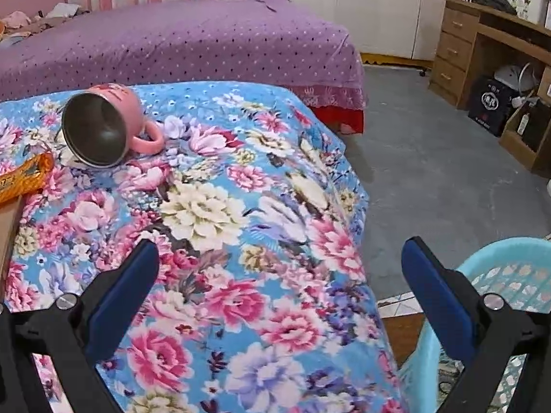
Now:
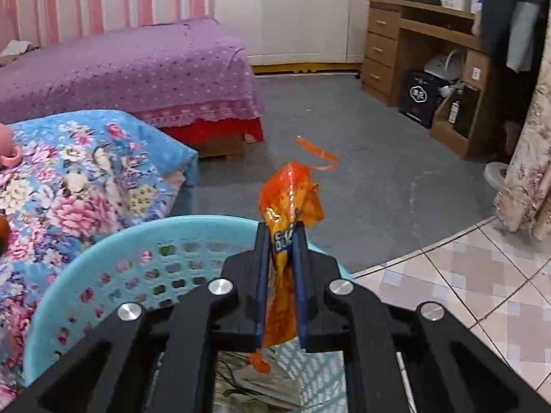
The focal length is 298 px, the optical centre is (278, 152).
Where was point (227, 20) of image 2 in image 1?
[300, 1]
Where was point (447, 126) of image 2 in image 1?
[516, 137]
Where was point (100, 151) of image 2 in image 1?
[305, 143]
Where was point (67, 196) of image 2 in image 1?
[319, 217]
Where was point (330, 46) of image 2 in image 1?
[399, 40]
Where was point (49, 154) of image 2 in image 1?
[228, 142]
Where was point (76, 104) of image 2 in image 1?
[159, 72]
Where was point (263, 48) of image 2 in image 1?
hidden
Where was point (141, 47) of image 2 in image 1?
[230, 18]
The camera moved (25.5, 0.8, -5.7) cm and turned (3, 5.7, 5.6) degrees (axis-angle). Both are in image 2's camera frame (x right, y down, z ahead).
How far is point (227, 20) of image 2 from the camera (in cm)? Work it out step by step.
Match in image 1: (300, 1)
Lens distortion: too large to triangulate
Depth ~ 218.8 cm
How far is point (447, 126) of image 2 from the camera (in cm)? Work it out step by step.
Match in image 1: (516, 137)
Lens distortion: too large to triangulate
Depth ~ 144.3 cm
